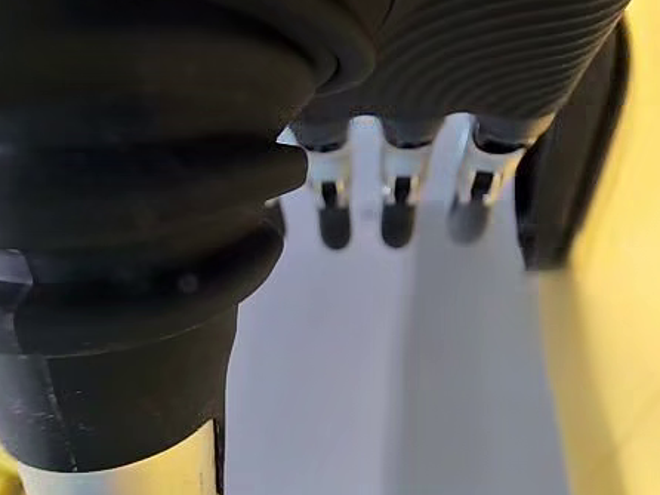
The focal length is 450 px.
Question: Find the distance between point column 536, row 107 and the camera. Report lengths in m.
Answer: 0.094 m.

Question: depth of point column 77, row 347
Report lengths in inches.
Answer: 2.0 in.

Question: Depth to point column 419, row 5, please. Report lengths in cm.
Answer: 6.9 cm.

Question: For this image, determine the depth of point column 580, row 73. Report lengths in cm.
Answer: 8.8 cm.

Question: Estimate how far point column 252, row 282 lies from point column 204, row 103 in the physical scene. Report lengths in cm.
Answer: 2.4 cm.

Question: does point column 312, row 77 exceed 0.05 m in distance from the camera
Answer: Yes.

